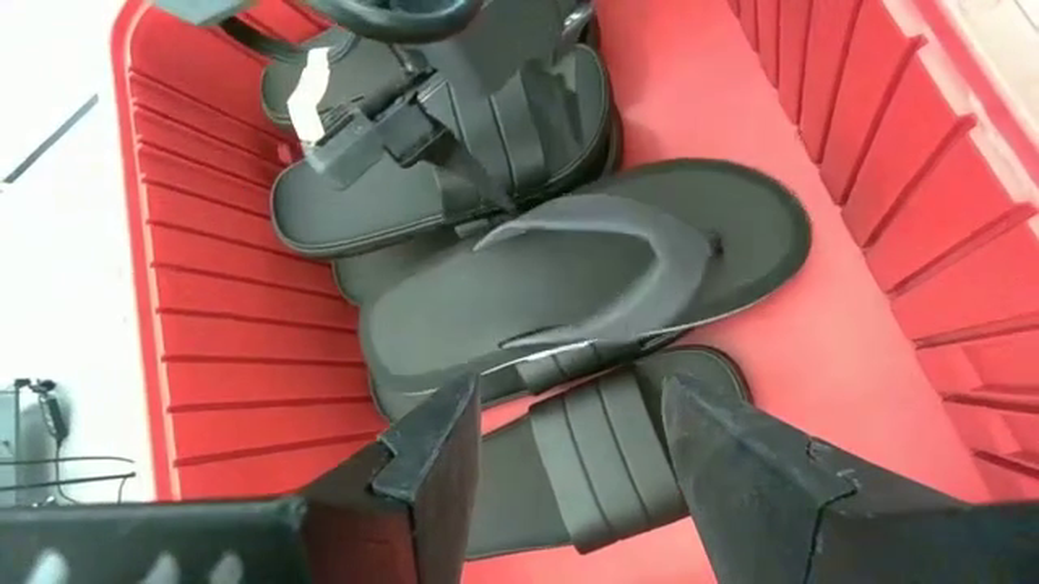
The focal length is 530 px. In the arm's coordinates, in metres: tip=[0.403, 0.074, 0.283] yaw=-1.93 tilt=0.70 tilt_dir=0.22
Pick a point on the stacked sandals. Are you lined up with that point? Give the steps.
Stacked sandals: at (520, 146)
Where the gripper would land if it went straight down: (711, 406)
Gap right in the image ≈ -0.093 m
Gap up in the image ≈ 0.164 m
Image right, in the arm's axes = (cos(yaw), sin(yaw)) = (cos(-1.93), sin(-1.93)) = (-0.352, -0.936)
Image up, in the arm's axes = (-sin(yaw), cos(yaw)) = (0.936, -0.352)
Move = gap right × image right + gap up × image up = -0.093 × (-0.352, -0.936) + 0.164 × (0.936, -0.352) = (0.186, 0.029) m
Target = tip + move = (0.403, 0.074) + (0.186, 0.029) = (0.589, 0.103) m
Length of the move = √(0.186² + 0.029²) = 0.188 m
Lined up (within 0.02 m)? 0.188 ≥ 0.02, so no
